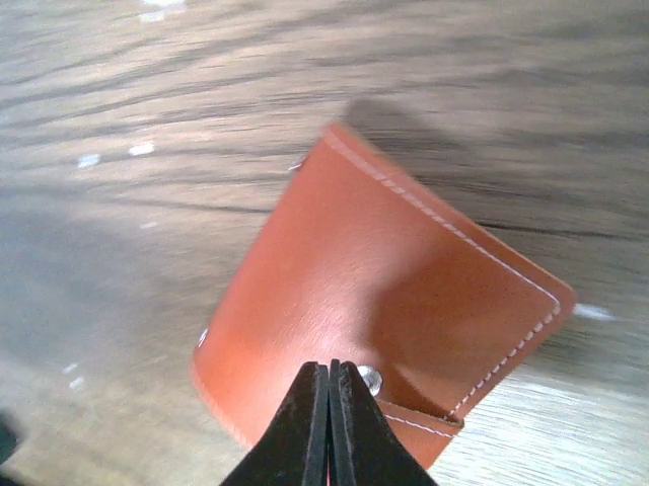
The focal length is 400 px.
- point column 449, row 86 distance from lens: 10.5 cm.
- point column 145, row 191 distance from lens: 15.9 cm.
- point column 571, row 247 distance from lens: 9.9 cm.
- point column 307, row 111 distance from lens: 12.3 cm.
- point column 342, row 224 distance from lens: 10.9 cm.
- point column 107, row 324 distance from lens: 18.4 cm.
